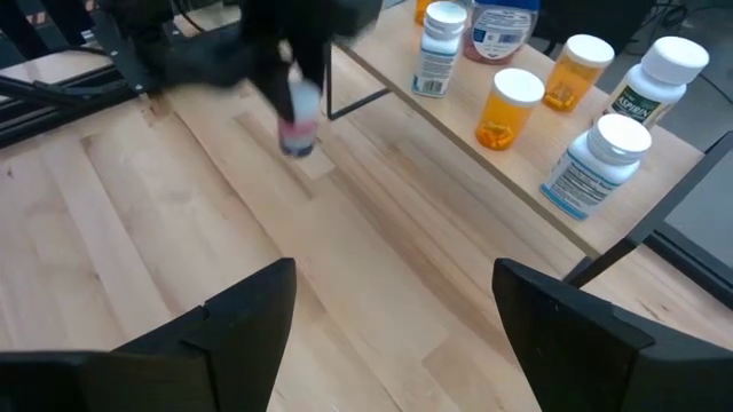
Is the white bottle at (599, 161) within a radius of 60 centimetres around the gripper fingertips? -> Yes.
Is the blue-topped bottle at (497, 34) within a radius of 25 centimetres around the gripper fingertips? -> No.
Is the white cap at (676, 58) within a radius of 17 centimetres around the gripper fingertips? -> No.
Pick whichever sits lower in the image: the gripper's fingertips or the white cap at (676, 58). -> The gripper's fingertips.
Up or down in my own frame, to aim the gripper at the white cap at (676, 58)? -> Up.
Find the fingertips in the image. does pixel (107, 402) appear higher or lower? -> Lower.
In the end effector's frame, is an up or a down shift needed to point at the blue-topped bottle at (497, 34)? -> Up.
